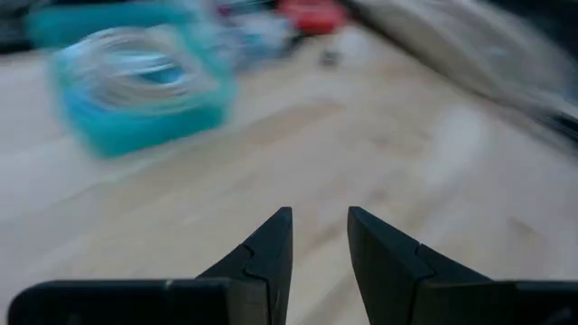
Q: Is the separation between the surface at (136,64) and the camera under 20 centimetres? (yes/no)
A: no
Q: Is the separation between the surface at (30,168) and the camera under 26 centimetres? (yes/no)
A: no
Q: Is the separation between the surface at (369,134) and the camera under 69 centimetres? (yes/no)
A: yes
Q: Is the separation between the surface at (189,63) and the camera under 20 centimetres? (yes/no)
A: no
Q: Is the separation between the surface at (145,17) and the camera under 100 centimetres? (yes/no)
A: yes
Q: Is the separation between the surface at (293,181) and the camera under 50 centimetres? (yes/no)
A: yes
